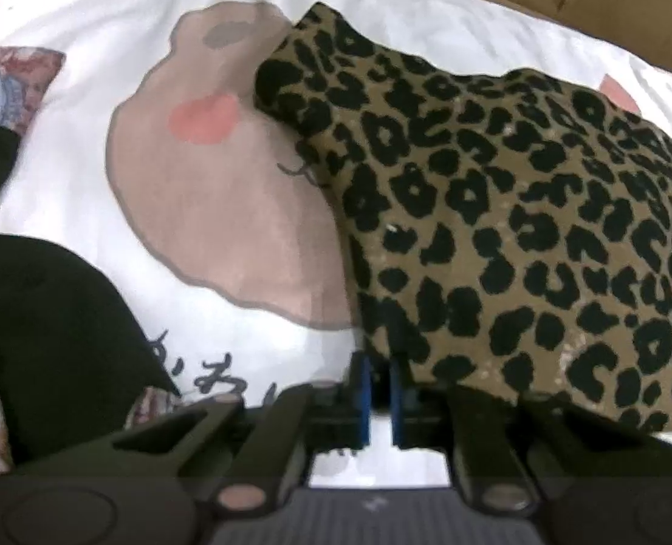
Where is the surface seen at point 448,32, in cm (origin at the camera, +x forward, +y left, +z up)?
(28.9, -8.1, 17.9)

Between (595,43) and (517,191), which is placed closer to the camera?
(517,191)

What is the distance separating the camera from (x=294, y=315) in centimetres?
18.1

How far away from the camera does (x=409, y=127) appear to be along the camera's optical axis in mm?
208

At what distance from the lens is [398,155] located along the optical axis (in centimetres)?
19.8

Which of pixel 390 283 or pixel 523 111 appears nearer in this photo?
pixel 390 283

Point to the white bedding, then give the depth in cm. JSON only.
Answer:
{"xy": [94, 8], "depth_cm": 23.5}

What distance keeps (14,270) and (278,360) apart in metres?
0.122

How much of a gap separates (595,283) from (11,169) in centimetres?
28.8

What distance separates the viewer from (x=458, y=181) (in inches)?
7.40

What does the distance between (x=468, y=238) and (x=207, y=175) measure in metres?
0.121

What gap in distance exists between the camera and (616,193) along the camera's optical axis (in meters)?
0.189

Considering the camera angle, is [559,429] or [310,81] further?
[310,81]

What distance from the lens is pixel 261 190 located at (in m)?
0.202

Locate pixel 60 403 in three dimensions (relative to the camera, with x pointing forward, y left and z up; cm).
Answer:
(12.7, 9.6, -4.5)

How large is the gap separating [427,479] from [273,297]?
98 millimetres

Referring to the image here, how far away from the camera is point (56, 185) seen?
0.184 metres

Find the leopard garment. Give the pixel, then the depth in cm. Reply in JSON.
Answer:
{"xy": [562, 220], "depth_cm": 18.1}

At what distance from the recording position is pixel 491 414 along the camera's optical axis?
8.4 centimetres
